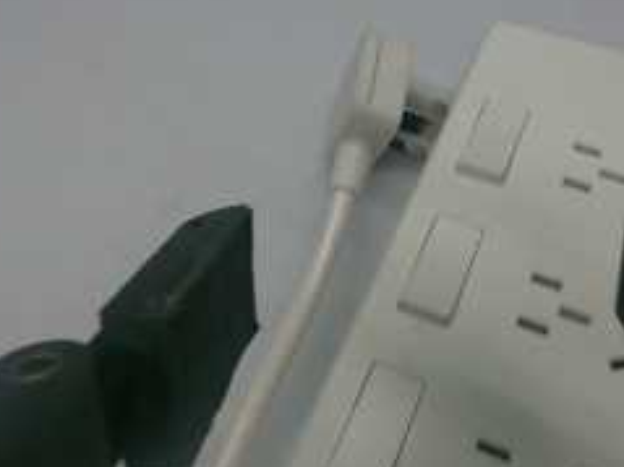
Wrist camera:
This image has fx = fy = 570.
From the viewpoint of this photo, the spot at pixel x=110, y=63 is 0.234 m away.
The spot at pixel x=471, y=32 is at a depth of 0.212 m.
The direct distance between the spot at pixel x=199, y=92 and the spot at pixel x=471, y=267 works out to 0.128 m.
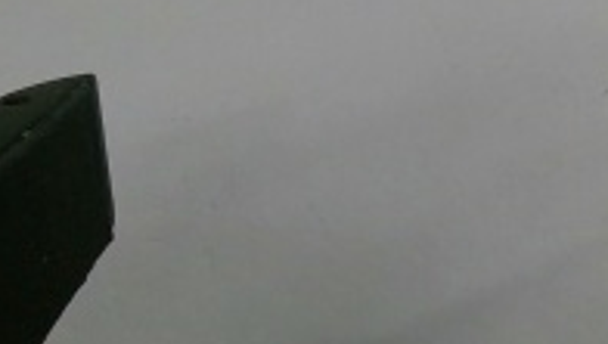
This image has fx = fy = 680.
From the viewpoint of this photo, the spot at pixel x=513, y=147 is 0.165 m away.
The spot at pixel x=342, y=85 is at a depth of 0.173 m.
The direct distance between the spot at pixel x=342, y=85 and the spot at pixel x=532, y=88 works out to 0.050 m.
